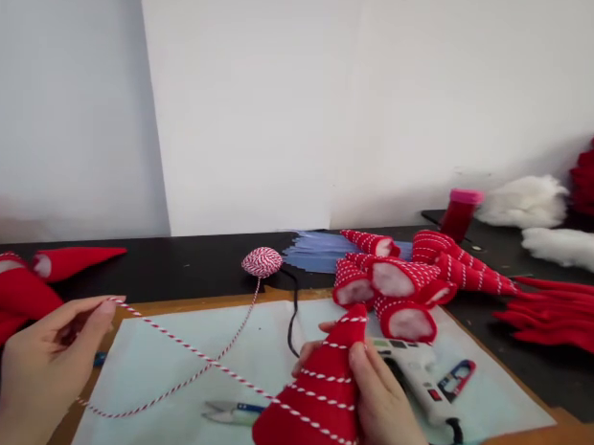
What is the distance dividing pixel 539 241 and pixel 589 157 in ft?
2.040

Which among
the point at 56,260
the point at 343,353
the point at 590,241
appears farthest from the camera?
the point at 590,241

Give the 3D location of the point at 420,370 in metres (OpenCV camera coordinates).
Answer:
(0.161, 0.251, 0.456)

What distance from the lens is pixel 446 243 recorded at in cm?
71.4

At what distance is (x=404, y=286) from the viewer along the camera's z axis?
0.509 meters

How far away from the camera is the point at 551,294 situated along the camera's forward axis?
2.055ft

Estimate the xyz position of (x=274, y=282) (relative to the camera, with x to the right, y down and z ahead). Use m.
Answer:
(-0.047, 0.156, 0.653)

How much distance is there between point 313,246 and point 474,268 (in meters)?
0.338

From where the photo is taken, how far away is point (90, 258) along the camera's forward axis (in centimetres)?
63.6

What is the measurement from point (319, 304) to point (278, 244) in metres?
0.234

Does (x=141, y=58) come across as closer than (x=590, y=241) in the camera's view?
Yes

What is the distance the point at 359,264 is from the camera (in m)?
0.640

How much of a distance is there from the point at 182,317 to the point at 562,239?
90.2 centimetres

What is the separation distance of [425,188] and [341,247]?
0.555 meters

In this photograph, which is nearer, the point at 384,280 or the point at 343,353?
the point at 343,353

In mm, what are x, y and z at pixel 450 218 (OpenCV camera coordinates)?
(421, -18, 851)

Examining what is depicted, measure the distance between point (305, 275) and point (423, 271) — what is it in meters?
0.236

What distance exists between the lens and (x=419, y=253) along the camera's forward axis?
2.327 feet

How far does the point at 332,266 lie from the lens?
0.691 m

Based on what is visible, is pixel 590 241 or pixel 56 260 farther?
pixel 590 241

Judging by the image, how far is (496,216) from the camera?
3.076ft

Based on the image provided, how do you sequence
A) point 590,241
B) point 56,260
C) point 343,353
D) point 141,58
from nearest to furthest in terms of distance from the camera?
1. point 343,353
2. point 141,58
3. point 56,260
4. point 590,241

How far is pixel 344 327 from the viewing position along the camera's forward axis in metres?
0.326
